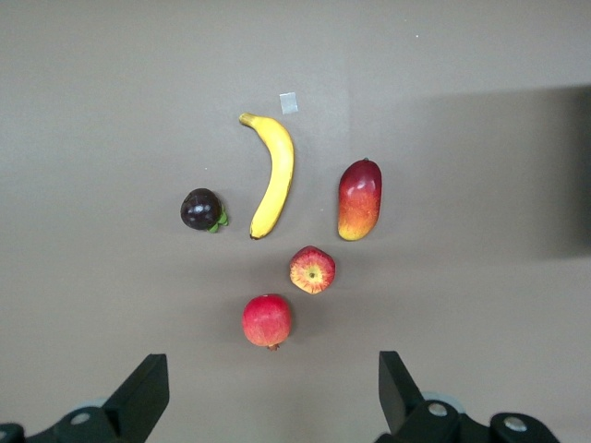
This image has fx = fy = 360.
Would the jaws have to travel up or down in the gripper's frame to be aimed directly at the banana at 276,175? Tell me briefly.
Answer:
The gripper should go up.
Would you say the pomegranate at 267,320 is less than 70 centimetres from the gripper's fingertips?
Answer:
yes
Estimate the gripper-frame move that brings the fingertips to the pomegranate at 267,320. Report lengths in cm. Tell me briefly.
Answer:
Shift 3.7 centimetres left, 11.2 centimetres down and 36.2 centimetres forward.
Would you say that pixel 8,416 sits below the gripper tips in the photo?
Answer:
Yes.
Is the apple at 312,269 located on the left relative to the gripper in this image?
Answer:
no
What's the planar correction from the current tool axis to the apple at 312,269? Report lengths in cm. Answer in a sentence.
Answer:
It's 3.0 centimetres right and 3.2 centimetres down in the gripper's frame.
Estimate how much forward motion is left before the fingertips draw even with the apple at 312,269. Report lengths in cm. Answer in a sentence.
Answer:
The approach depth from the fingertips to the apple at 312,269 is about 35.6 centimetres.
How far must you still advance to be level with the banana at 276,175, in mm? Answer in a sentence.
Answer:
The forward distance from the fingertips along the tool axis to the banana at 276,175 is 377 millimetres.
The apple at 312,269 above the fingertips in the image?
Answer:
Yes.
